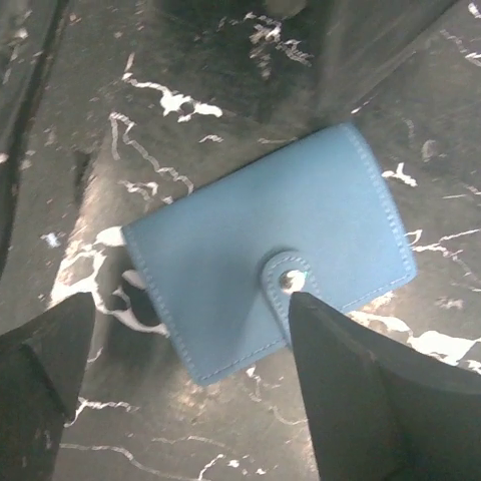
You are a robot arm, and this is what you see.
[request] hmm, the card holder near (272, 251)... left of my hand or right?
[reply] I'm going with right.
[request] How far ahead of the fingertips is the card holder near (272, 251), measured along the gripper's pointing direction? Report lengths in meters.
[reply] Roughly 0.026 metres ahead of the tips.
